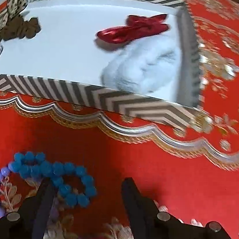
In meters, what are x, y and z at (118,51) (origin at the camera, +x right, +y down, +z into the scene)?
(0.001, -0.083, 0.209)

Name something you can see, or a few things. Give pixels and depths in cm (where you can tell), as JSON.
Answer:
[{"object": "brown scrunchie", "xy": [22, 30], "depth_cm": 22.6}, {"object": "blue bead bracelet", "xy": [54, 175]}, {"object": "striped tray", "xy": [54, 89], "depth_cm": 15.1}, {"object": "white furry scrunchie", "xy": [143, 66], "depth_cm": 14.5}, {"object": "red bow", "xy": [133, 28], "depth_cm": 19.0}]

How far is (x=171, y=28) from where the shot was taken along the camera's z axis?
0.242 meters

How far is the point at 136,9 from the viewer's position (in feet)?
0.875

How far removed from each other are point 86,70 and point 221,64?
18.4cm

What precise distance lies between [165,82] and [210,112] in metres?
0.058

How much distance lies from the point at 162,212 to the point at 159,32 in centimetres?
17.0

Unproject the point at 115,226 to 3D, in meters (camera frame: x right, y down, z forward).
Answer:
(0.000, 0.081, 0.120)

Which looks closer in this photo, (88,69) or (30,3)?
(88,69)

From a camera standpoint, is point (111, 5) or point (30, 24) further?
point (111, 5)

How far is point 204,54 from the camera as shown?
221 millimetres

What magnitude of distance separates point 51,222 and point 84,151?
68 mm

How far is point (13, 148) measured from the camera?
148mm

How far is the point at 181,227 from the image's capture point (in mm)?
70

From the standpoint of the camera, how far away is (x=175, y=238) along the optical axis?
6.2 cm

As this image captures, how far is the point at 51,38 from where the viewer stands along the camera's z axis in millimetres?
227

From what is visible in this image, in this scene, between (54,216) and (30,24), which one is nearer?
(54,216)

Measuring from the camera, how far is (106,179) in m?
0.139
